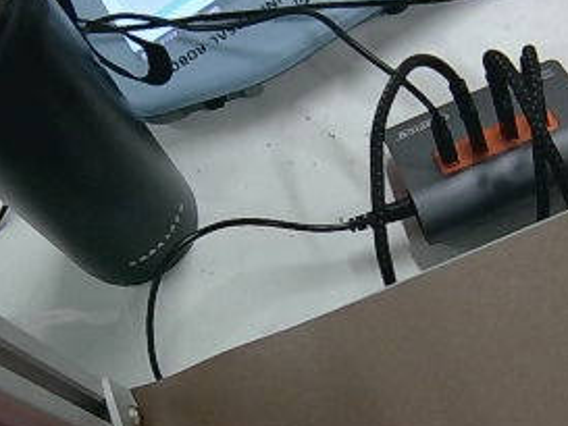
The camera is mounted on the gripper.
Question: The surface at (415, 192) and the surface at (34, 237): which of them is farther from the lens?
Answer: surface at (34, 237)

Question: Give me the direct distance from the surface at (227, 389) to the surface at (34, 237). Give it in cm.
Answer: 21.9

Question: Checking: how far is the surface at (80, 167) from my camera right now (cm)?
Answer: 40.9

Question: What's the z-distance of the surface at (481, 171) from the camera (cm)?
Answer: 44.9

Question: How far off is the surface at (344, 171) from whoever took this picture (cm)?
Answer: 50.3

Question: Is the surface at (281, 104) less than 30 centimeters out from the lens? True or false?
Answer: false

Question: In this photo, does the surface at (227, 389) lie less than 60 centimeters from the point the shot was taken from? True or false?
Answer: true

